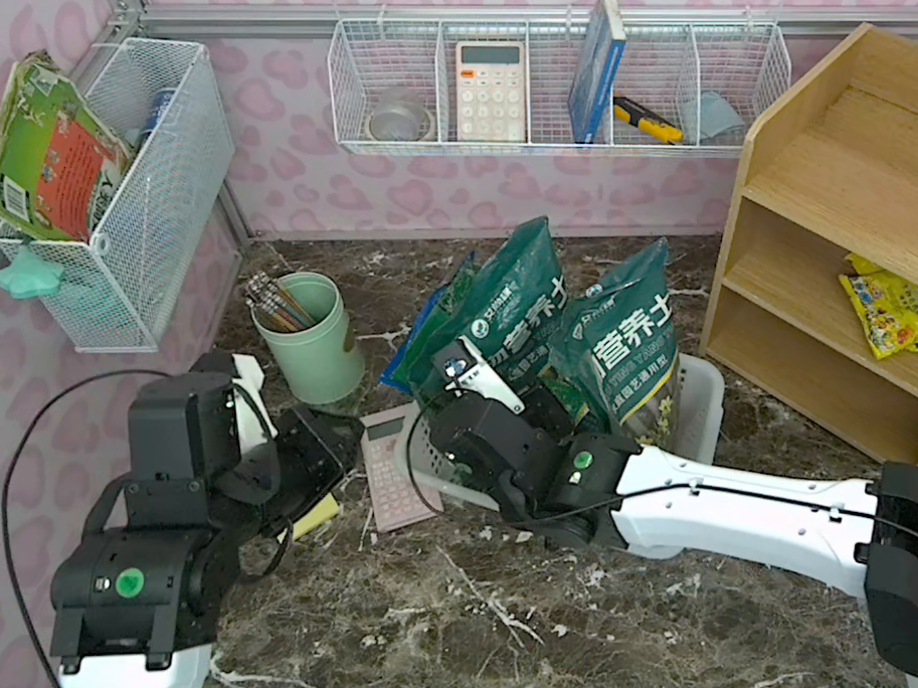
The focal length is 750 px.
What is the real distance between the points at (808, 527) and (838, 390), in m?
0.574
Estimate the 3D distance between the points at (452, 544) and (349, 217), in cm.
59.3
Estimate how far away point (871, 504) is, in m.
0.487
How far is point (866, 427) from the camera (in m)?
0.984
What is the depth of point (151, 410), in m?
0.460
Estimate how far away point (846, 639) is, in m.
0.834
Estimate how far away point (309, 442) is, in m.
0.576
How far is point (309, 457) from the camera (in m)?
0.579
